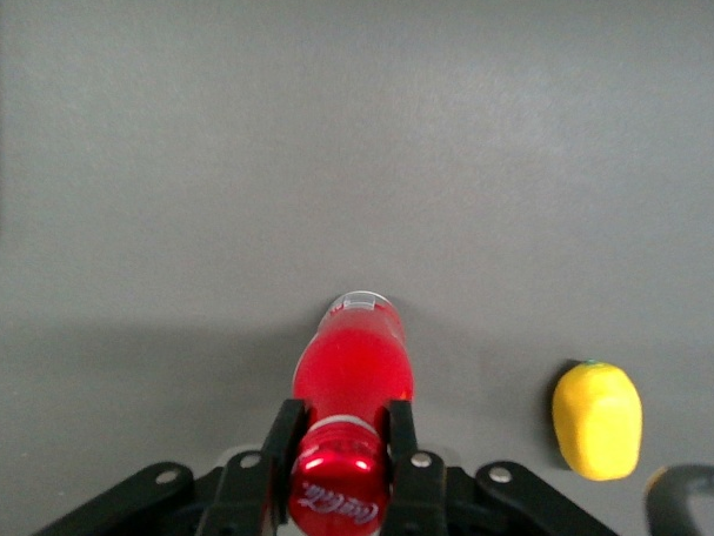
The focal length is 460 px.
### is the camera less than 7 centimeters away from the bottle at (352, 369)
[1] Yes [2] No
2

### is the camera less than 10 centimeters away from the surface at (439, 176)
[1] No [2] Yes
1

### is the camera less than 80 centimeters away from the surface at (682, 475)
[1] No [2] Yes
2

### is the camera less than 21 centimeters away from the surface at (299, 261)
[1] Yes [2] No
2

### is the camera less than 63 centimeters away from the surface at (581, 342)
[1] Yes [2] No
1

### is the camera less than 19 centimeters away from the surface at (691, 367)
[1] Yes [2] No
2

